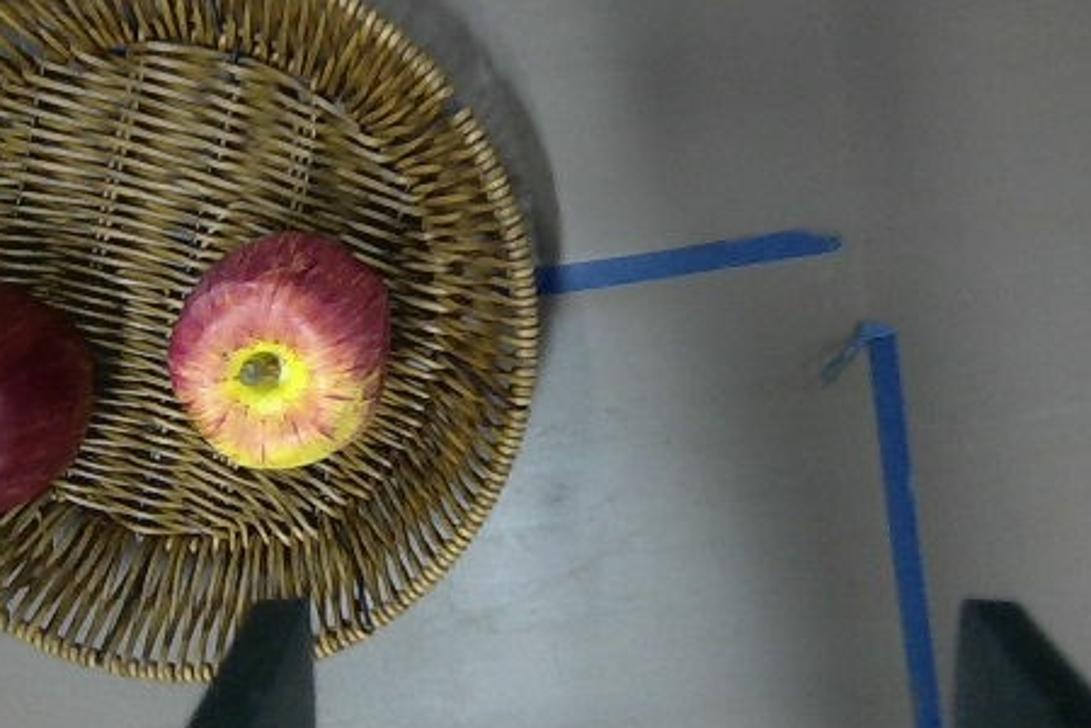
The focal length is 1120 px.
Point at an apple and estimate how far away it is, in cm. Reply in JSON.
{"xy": [277, 355], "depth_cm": 31.5}
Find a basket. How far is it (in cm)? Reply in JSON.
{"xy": [88, 110], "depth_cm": 36.6}
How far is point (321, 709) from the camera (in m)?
0.416
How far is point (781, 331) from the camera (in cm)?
37.6
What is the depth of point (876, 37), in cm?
35.5
